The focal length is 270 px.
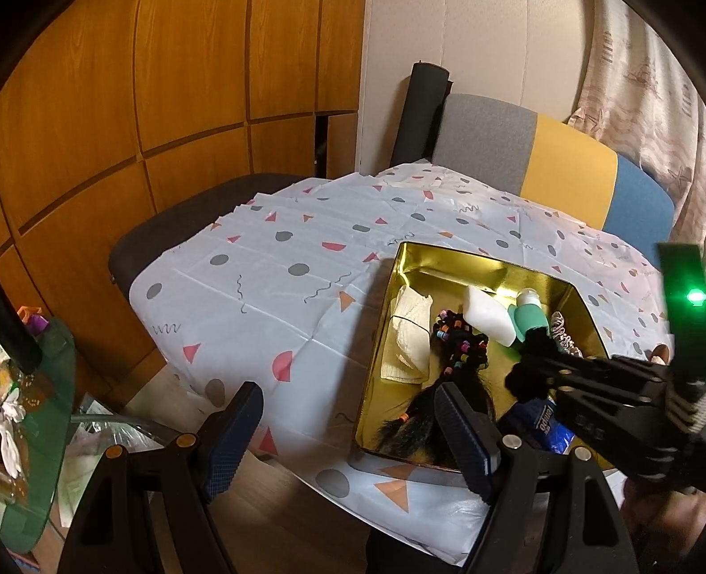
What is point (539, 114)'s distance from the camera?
2.401 ft

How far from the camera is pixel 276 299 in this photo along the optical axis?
327 millimetres

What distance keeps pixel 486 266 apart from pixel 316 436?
11.83 inches

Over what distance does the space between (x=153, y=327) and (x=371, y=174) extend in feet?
4.710

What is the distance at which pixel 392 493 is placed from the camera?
168 millimetres

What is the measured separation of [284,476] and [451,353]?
63.8 cm

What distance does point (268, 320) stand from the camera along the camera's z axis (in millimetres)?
299

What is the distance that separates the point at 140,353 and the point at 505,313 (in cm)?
95.9

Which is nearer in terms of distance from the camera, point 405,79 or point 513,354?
point 513,354

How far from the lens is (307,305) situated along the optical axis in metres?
0.320

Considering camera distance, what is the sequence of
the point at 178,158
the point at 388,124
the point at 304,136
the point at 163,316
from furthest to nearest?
the point at 388,124 → the point at 304,136 → the point at 178,158 → the point at 163,316

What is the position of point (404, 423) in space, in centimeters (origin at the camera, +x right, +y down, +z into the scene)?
(4.2, 10.9, 19.9)

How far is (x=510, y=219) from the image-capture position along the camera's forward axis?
0.588 metres

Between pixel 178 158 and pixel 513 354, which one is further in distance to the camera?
pixel 178 158

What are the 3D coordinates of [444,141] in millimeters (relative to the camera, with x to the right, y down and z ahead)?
(368, -594, 950)

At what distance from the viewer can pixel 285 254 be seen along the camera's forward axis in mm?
406

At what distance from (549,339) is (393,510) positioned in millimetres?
179

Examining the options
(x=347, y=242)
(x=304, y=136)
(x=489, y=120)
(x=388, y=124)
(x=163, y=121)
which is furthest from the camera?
(x=388, y=124)

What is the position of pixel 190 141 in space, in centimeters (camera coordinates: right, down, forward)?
(-44.9, -41.8, 59.1)

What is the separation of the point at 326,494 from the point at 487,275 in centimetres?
33.2

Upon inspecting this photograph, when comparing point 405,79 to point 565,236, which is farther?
point 405,79

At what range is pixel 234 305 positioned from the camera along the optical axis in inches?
12.41

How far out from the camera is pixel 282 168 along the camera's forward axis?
0.992m
